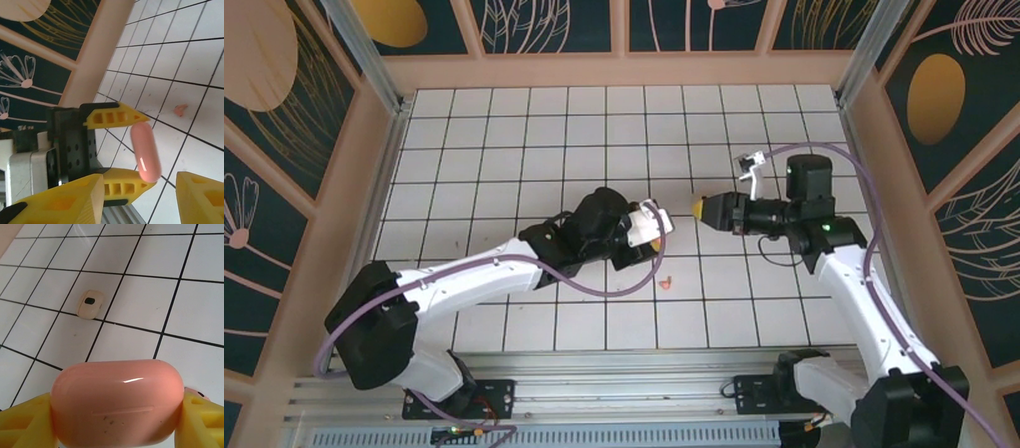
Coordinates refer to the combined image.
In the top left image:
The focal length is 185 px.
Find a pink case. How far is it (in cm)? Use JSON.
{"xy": [144, 151], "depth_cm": 16.9}
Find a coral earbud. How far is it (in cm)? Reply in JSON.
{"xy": [179, 109], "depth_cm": 38.3}
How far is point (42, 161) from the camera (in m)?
0.120
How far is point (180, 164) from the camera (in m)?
0.349
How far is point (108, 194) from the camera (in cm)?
17.7
